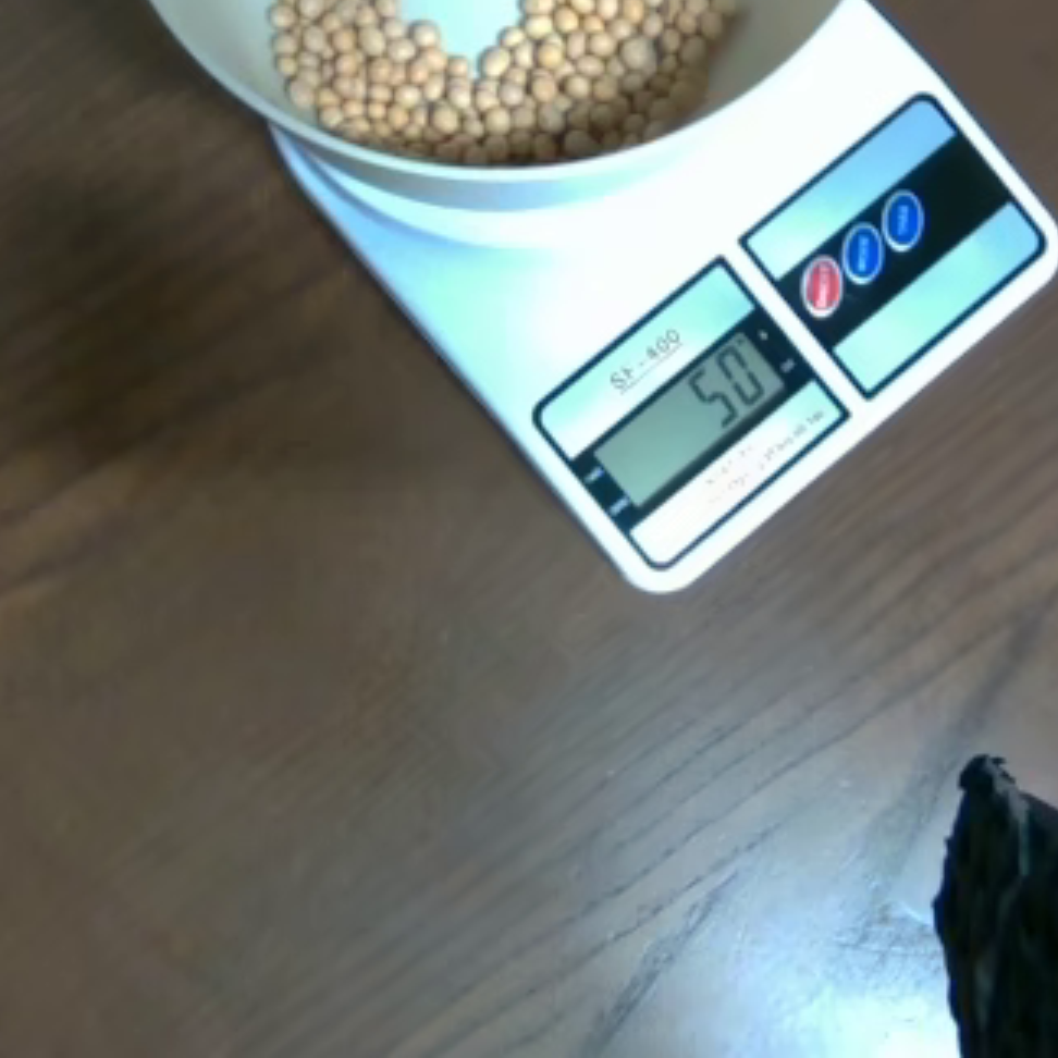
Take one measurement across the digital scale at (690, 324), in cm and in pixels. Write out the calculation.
Actual size ≈ 15.5 cm
Opposite edges: (461, 375), (890, 23)
Size in the image = √((890 − 461)² + (375 − 23)²) = 555 px
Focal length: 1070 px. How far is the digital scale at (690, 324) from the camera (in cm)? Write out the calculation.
Distance from the camera = focal length × actual size / size in the image = 1070 × 15.5 / 555 = 29.9 cm
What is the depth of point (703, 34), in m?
0.273
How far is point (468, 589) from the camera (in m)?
0.299
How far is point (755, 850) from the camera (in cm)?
28.8
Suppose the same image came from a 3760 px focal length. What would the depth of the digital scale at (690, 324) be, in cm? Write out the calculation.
Distance from the camera = focal length × actual size / size in the image = 3760 × 15.5 / 555 = 105.0 cm
